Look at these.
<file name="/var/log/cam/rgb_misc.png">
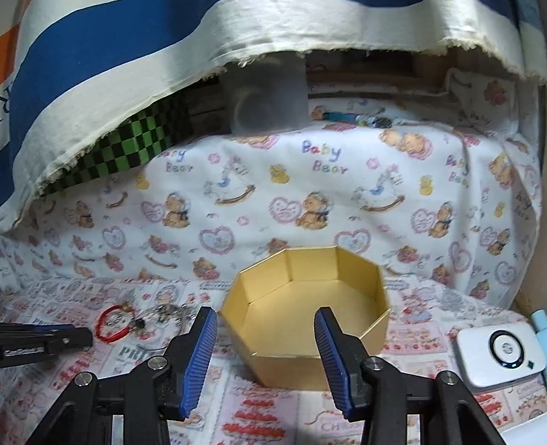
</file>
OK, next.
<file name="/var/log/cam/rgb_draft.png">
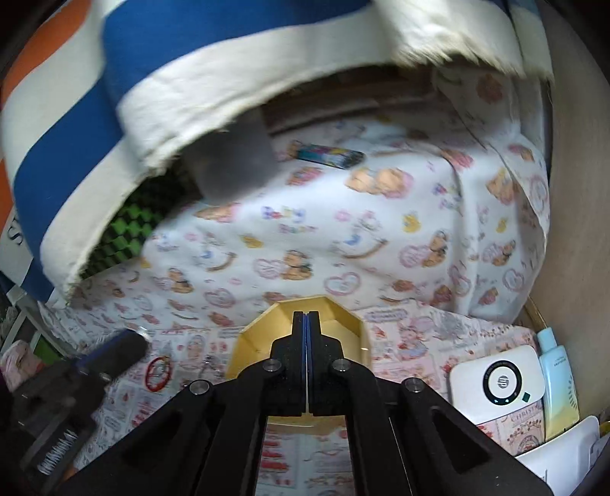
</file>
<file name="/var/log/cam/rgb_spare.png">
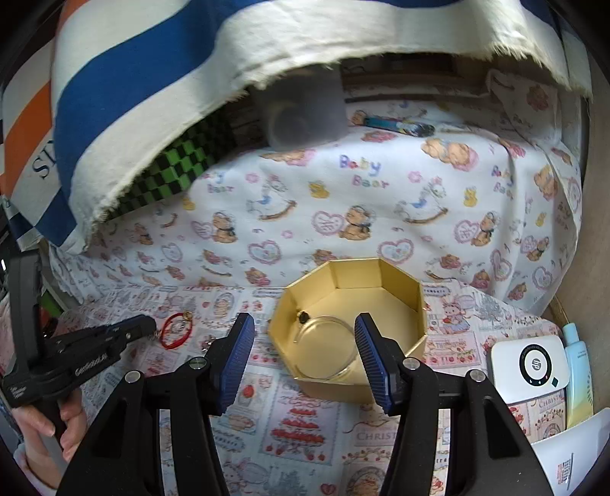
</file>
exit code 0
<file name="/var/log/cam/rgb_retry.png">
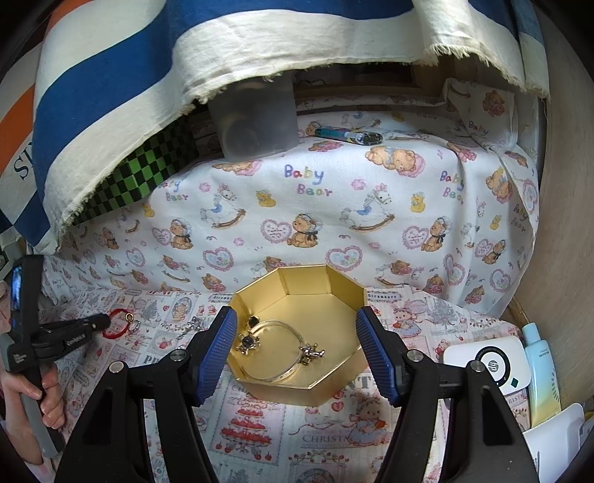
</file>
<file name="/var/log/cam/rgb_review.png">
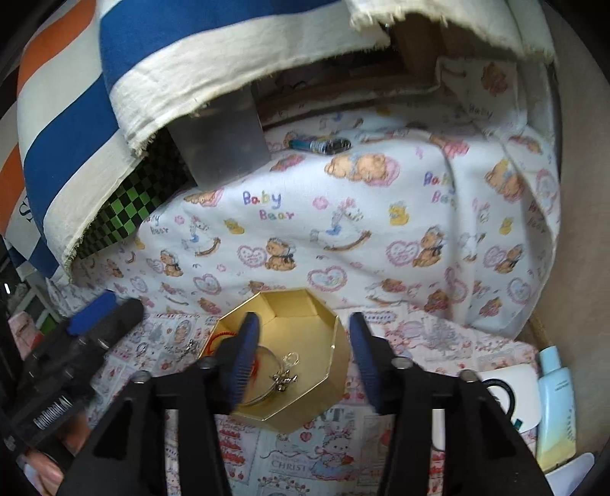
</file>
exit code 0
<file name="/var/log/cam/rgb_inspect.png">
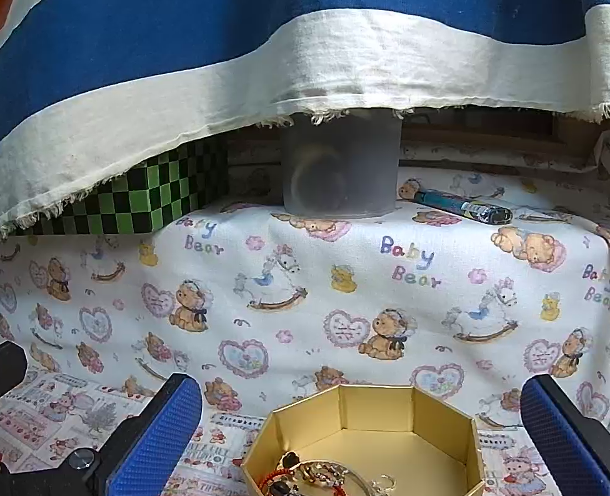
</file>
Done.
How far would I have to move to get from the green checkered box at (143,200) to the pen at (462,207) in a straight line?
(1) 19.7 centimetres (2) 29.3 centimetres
1
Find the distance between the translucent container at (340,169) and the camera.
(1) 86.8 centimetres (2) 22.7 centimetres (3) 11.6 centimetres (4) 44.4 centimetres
2
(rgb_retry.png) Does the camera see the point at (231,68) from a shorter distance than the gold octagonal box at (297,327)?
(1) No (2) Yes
2
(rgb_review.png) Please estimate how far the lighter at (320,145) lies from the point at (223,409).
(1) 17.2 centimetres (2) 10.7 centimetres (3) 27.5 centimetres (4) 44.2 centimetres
1
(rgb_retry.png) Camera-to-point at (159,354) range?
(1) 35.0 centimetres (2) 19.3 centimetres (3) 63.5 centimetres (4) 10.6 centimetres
2
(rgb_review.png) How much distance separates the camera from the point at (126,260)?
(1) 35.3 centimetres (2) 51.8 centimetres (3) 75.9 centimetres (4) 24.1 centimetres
4
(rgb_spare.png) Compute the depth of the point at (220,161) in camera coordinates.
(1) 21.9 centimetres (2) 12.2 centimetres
1
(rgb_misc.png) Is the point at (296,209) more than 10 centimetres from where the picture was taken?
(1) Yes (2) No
1
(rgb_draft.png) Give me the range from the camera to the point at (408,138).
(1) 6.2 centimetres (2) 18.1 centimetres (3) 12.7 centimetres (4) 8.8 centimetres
2
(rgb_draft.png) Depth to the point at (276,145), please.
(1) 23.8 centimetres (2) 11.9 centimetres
1
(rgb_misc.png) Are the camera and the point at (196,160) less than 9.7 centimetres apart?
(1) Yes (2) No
2
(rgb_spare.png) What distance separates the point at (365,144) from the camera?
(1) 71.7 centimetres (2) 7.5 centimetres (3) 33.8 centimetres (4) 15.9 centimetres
4
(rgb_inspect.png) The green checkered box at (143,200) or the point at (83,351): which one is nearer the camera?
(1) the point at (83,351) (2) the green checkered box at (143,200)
2
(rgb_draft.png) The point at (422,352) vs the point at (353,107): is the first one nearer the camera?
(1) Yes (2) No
1
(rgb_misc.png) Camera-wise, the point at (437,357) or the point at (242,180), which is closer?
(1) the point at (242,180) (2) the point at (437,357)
2
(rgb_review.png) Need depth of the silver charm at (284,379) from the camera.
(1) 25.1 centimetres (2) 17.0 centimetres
2
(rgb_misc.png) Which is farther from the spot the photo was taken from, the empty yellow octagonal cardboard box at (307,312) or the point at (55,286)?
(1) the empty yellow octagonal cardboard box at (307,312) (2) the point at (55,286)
2
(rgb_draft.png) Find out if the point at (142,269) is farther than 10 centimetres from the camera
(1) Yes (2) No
1
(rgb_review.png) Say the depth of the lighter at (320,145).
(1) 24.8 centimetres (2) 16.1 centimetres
2
